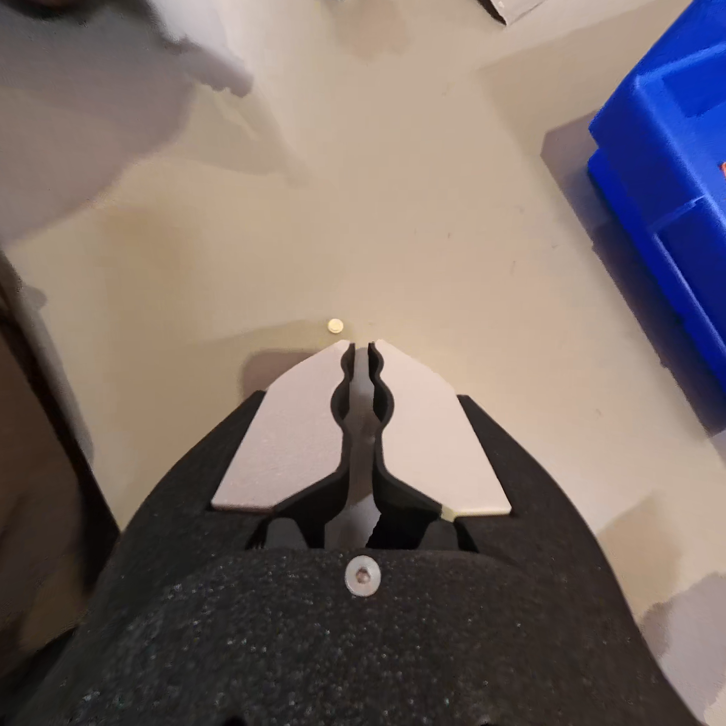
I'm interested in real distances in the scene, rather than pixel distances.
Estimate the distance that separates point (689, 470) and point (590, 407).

6 cm.

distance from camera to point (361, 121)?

19 cm.

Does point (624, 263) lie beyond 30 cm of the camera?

No.

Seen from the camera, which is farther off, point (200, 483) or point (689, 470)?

Point (689, 470).

